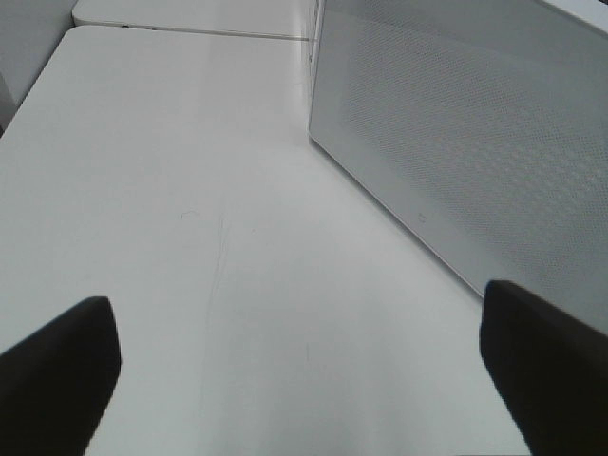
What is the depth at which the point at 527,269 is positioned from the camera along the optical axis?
1.185ft

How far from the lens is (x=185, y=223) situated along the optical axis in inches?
17.89

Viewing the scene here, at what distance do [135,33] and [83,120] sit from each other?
0.199 m

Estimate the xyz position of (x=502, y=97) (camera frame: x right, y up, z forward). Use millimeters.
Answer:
(135, 74, 319)

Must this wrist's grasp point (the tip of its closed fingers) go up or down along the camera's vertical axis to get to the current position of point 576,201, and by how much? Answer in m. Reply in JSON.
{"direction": "up", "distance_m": 0.035}

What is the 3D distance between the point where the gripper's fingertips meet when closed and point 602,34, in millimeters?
240

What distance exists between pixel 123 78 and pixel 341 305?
0.414 m

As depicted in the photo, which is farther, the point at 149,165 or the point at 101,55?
the point at 101,55

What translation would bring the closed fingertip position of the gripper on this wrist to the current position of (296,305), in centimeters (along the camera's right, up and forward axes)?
(-0.5, -5.3, 28.3)

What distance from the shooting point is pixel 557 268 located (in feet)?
1.109

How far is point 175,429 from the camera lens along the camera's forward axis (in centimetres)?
33.0

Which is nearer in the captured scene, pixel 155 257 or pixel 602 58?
pixel 602 58

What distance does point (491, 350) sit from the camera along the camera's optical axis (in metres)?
0.117

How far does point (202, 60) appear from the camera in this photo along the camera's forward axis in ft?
2.115

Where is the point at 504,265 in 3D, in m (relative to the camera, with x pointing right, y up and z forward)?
(0.163, -0.047, 0.379)

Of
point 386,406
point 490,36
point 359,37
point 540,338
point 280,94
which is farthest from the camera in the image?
point 280,94

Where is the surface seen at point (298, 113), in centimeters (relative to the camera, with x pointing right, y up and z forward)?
(-0.4, 11.6, 58.0)

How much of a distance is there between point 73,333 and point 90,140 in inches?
18.68

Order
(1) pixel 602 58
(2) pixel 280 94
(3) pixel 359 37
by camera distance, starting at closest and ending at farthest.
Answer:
(1) pixel 602 58
(3) pixel 359 37
(2) pixel 280 94

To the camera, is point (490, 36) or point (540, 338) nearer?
point (540, 338)

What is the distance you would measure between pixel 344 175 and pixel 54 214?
0.959 ft

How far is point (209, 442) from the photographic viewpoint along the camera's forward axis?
0.327 m

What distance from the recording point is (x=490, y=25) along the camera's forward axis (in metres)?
0.304

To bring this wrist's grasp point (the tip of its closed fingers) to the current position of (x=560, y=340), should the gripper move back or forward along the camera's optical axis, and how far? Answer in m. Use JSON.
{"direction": "back", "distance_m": 0.031}

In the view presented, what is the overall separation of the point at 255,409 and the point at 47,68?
512mm

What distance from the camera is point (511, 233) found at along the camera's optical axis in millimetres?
359

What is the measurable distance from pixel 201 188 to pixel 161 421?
0.753 feet
